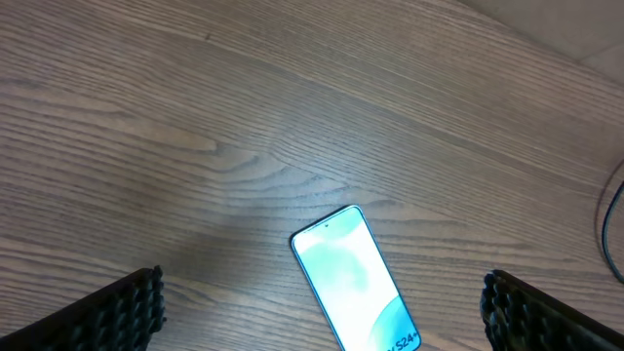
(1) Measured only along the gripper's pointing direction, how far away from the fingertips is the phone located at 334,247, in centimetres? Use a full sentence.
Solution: The gripper's remaining advance to be level with the phone located at 334,247 is 16.7cm.
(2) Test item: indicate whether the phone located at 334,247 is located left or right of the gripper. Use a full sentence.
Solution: With respect to the fingers, the phone located at 334,247 is located on the right.
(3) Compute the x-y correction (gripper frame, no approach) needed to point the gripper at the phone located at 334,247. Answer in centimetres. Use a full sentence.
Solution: The in-plane displacement from the gripper axis to the phone located at 334,247 amounts to 2.1cm right and 11.9cm down.
